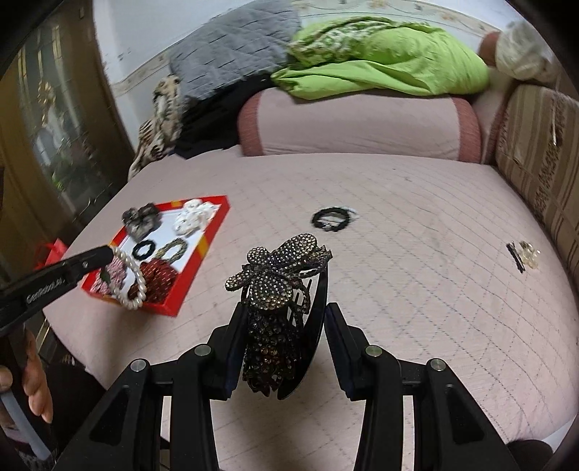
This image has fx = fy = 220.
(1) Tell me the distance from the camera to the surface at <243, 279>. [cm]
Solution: 10.4
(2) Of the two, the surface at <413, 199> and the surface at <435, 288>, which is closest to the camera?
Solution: surface at <435, 288>
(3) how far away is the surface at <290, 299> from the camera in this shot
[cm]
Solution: 9.0
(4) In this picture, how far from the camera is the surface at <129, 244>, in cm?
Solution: 40.5
